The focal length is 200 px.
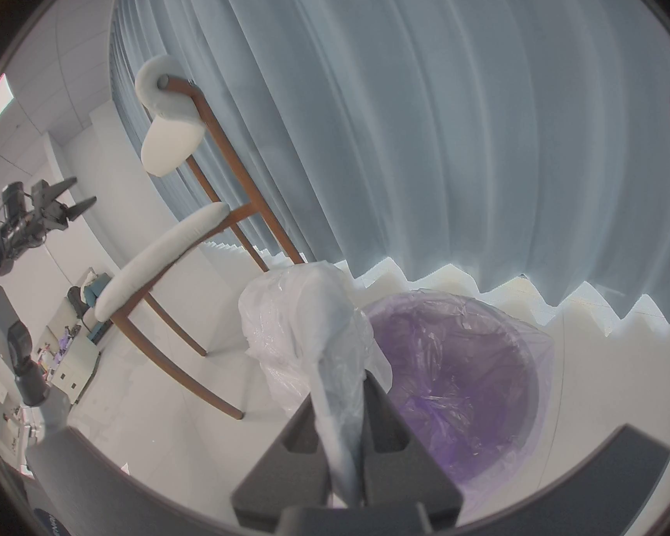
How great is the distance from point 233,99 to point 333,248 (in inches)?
23.03

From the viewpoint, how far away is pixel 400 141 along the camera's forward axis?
1.101 ft

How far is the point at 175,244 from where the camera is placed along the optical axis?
1.009 feet

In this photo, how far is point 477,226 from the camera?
369mm

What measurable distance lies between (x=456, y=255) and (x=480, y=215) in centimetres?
17.5

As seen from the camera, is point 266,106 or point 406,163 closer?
point 406,163

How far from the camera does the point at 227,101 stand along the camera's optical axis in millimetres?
462

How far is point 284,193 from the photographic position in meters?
0.629

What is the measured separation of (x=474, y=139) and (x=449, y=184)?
0.429 ft

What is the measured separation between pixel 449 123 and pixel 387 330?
1.263 ft

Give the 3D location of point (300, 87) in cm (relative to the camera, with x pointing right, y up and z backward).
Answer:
(-8.3, 40.2, -35.5)

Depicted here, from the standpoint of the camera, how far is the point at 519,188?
0.816 ft

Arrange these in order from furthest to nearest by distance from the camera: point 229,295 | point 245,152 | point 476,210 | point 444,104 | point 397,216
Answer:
point 229,295
point 245,152
point 397,216
point 476,210
point 444,104

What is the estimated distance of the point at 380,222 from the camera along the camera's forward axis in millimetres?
553

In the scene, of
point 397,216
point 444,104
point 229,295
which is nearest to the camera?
point 444,104

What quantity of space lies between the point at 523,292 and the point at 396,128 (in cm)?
47.8

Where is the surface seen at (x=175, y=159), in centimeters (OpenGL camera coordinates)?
(-49.4, 33.1, -47.6)

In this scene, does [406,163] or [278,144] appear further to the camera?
[278,144]

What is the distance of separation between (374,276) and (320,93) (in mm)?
548

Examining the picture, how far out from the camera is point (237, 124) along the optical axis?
1.671 ft

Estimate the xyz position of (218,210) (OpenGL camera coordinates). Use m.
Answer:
(-0.259, 0.128, -0.403)

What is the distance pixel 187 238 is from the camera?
0.320 metres
